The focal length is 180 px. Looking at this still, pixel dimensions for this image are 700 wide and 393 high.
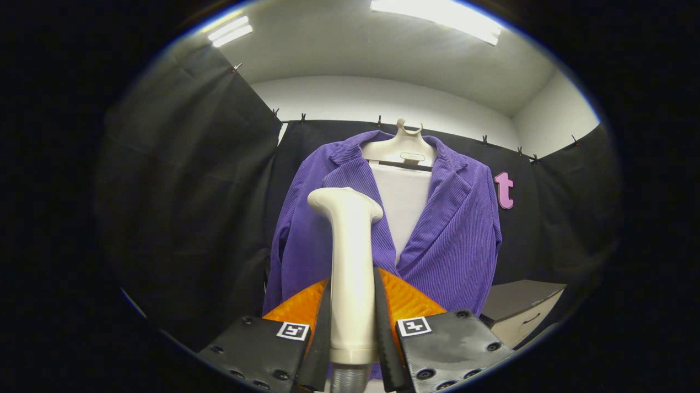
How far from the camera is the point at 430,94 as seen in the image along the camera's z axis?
194.1 centimetres

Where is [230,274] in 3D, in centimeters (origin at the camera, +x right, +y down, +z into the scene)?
(-62.5, 45.1, 69.4)

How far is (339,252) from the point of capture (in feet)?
0.42

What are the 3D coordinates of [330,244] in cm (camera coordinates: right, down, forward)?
(-3.1, 8.7, 27.6)

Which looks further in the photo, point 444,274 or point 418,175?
point 418,175

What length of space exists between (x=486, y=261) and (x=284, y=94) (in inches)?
114.64

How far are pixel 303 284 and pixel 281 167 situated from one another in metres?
1.06

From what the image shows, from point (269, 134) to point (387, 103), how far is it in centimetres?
156.2

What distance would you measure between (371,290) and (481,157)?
133.3 centimetres

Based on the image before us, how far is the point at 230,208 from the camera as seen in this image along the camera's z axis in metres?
0.75

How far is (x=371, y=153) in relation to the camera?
14.32 inches

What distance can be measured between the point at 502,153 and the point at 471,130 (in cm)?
101.2

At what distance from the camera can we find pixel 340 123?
123.0 cm

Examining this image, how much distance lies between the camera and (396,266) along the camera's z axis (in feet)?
0.82

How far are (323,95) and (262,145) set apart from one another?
156.8 centimetres

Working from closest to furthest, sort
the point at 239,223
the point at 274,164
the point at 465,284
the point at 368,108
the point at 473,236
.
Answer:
the point at 465,284
the point at 473,236
the point at 239,223
the point at 274,164
the point at 368,108

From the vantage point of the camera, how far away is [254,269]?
0.90m

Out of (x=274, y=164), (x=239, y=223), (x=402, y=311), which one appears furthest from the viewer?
(x=274, y=164)

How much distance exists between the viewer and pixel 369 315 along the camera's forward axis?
0.08 m

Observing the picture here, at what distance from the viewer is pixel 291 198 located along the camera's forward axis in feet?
1.03

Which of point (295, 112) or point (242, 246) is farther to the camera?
point (295, 112)

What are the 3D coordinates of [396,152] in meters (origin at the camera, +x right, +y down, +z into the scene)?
(0.095, -0.105, 0.356)

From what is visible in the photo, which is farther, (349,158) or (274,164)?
(274,164)
